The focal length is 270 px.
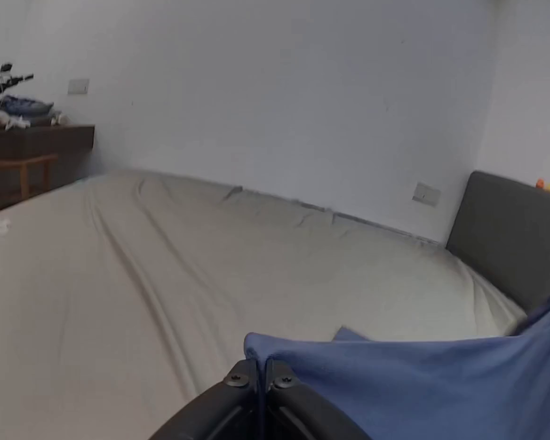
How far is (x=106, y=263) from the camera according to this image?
51.0 centimetres

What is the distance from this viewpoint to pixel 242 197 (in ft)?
4.242

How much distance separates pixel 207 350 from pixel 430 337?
507mm

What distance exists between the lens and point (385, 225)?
58.29 inches

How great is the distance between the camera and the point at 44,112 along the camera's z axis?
3.568 ft

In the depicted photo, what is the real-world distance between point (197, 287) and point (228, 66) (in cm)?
119.4

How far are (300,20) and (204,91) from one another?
0.635m

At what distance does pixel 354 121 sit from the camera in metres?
1.322

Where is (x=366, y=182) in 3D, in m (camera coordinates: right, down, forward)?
(0.500, -0.209, 1.416)

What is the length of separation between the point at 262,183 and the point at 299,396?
138.3 centimetres

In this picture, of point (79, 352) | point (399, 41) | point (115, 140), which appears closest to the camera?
point (79, 352)

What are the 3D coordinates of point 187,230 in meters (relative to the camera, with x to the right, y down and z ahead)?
(-0.261, 0.030, 0.776)

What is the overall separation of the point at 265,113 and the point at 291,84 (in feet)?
0.677

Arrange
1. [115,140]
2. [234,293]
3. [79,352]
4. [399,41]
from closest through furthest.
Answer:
[79,352]
[234,293]
[399,41]
[115,140]

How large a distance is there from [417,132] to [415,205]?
0.421 meters

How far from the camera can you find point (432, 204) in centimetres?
143.1

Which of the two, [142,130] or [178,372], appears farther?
[142,130]

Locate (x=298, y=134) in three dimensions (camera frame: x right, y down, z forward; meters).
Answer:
(0.124, -0.444, 1.354)

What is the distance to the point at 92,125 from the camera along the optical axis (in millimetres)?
1326

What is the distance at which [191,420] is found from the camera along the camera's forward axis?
0.196ft

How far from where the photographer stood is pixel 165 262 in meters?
0.582

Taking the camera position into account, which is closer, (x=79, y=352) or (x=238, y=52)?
(x=79, y=352)
